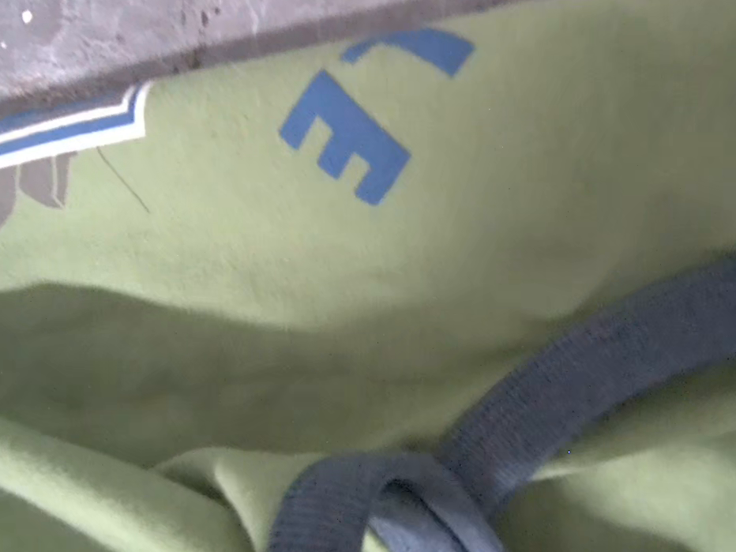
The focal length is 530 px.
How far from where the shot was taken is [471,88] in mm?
116

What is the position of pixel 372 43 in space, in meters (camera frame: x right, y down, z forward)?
(0.001, -0.048, 0.121)

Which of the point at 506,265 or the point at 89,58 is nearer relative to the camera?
the point at 506,265

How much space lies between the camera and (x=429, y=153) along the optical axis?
0.395 ft

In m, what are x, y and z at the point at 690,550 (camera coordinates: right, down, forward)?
(0.073, 0.058, 0.114)

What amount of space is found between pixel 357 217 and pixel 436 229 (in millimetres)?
19

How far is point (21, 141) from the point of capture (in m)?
0.149

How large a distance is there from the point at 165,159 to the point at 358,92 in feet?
0.174

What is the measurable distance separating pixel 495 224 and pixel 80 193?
109 mm

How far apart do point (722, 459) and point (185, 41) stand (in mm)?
156

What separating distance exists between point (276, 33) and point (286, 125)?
0.072 ft

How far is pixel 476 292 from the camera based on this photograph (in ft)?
0.400

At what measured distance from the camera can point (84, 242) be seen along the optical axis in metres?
0.149

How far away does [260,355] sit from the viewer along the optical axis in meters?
0.142

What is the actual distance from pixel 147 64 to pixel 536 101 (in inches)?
3.93

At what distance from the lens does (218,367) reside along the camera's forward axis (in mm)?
145

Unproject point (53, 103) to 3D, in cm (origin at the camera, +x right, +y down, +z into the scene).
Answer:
(-8.6, -4.4, 15.3)

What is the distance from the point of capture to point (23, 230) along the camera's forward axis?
0.504ft

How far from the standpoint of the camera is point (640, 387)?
10.9 cm
